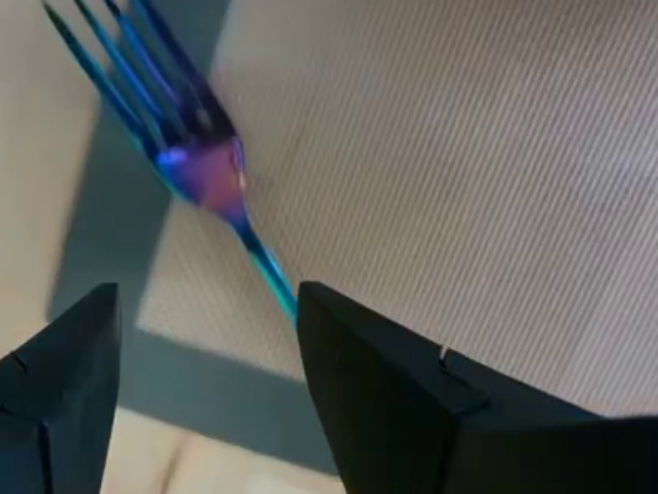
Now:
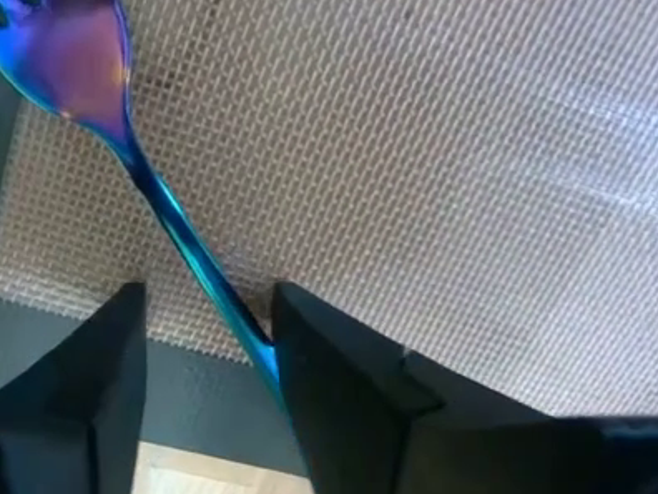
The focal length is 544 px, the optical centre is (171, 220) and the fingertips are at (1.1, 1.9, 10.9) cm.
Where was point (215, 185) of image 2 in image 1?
[302, 253]
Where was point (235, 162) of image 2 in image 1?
[315, 238]
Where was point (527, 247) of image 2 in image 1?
[537, 310]
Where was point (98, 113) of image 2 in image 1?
[224, 203]
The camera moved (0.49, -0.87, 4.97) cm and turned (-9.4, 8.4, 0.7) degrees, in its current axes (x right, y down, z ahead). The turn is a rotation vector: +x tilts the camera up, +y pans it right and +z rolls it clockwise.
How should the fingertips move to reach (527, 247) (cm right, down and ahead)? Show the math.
Same point in image 1: (537, 310)
Lens distortion: small
With the camera's turn undone = (537, 310) rotated by (9.4, -8.4, -0.7) degrees = (428, 213)
Shift in x = 428 − 527 = -99 px
Pixels from centre = 428 − 171 = 257 px
Depth = (focal length × move right − pixels from centre × move ahead) / shift = (544 × 0.49 − 257 × 4.97) / (-99) = (266.56 − 1277.29) / (-99) = -1010.73 / (-99) = 10.2 cm
Right of the camera = (x − centre x) × depth / focal length = (527 − 171) × 10.2 / 544 = 6.7 cm
Down from the camera = (y − centre y) × depth / focal length = (247 − 220) × 10.2 / 544 = 0.5 cm
From the fingertips = (right, down, depth) − fingertips = (6.7, 0.5, 10.2) − (1.1, 1.9, 10.9) = (5.6, -1.4, -0.7) cm
Between the fingers? no
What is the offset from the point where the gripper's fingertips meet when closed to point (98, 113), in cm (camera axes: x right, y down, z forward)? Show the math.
Same point in image 1: (224, 203)
Lens distortion: small
With the camera's turn undone = (224, 203) rotated by (9.4, -8.4, -0.7) degrees = (143, 112)
Shift in x = 143 − 98 = 45 px
Pixels from centre = 143 − 171 = -28 px
Depth = (focal length × move right − pixels from centre × move ahead) / shift = (544 × 0.49 − (-28) × 4.97) / 45 = (266.56 − (-139.16)) / 45 = 405.72 / 45 = 9.0 cm
Right of the camera = (x − centre x) × depth / focal length = (98 − 171) × 9.0 / 544 = -1.2 cm
Down from the camera = (y − centre y) × depth / focal length = (113 − 220) × 9.0 / 544 = -1.8 cm
From the fingertips = (right, down, depth) − fingertips = (-1.2, -1.8, 9.0) − (1.1, 1.9, 10.9) = (-2.3, -3.7, -1.9) cm
Between the fingers? no
